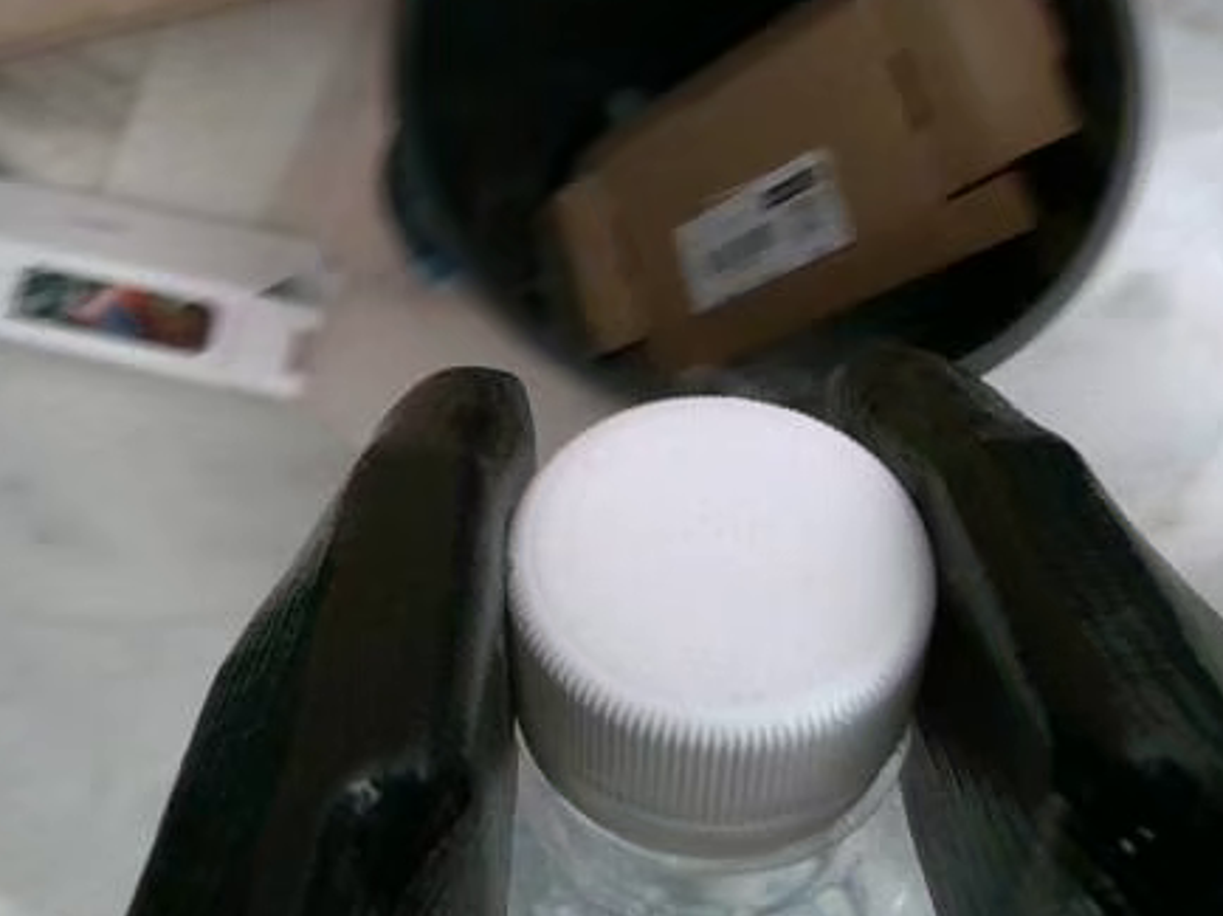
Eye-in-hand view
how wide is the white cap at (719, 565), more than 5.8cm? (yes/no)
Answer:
No.
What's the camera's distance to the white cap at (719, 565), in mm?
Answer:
76mm.
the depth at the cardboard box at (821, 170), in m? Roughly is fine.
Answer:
0.57m.
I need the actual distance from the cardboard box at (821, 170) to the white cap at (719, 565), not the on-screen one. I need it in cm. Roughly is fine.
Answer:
52cm.
